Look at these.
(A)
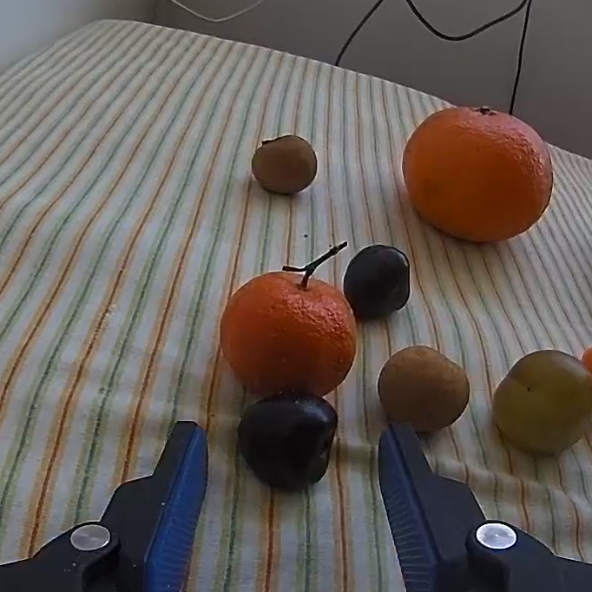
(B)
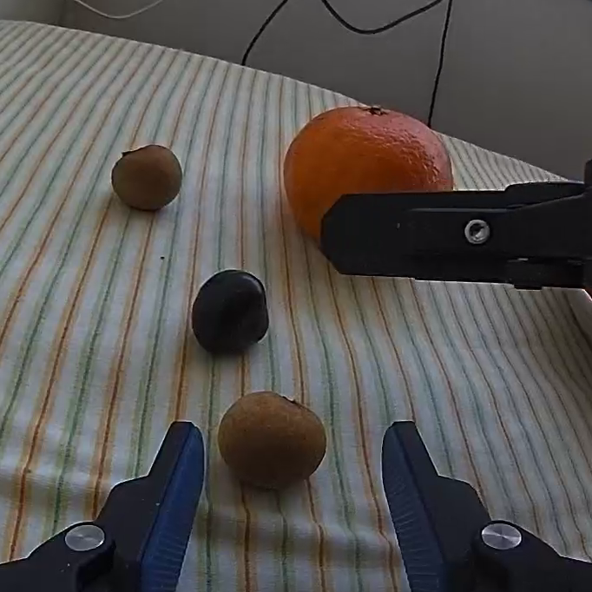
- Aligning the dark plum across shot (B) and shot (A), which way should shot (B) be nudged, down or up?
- Down
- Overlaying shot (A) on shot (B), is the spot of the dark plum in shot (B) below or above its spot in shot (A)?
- Above
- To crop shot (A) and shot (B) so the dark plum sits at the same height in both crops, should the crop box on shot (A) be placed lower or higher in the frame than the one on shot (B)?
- Lower
